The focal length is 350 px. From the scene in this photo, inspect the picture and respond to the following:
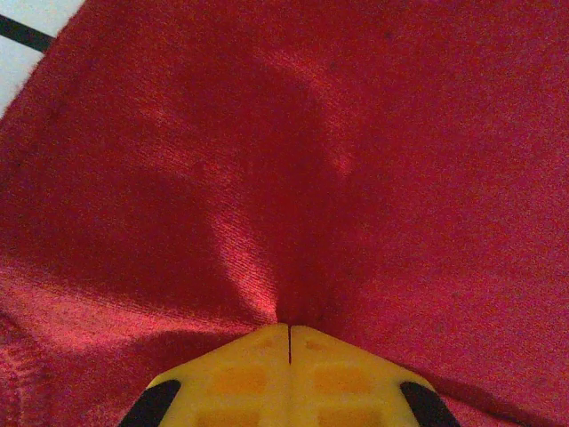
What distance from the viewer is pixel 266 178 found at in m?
0.083

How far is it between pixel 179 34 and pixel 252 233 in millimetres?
47

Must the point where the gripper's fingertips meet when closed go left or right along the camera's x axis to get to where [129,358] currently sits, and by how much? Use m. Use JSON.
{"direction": "left", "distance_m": 0.043}

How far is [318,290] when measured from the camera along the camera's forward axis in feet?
0.303

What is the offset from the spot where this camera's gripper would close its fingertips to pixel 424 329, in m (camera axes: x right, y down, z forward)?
(0.038, -0.003, 0.003)

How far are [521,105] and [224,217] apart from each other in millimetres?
76

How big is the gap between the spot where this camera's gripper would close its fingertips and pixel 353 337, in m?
0.018

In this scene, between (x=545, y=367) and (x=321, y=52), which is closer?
(x=321, y=52)

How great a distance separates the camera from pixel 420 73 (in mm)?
80

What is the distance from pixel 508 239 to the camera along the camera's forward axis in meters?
0.092

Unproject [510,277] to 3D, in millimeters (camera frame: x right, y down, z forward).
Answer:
(62, 17, 95)

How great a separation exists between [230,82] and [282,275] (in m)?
0.048

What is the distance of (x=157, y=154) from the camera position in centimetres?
8.1

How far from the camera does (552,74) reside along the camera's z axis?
0.271ft

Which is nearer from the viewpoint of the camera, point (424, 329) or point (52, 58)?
point (52, 58)

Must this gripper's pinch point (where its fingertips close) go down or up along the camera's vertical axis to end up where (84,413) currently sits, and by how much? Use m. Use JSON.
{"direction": "down", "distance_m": 0.021}

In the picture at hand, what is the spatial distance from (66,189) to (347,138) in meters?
0.067

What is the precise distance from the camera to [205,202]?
84mm

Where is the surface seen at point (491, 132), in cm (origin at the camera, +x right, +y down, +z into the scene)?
(5.1, -2.0, 8.5)

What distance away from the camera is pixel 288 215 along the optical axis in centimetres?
8.6

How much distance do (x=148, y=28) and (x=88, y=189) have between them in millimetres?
39

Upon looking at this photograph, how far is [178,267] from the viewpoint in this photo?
0.088 metres

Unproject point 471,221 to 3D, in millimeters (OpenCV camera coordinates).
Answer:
(49, 1, 90)

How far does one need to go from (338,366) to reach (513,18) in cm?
8.6
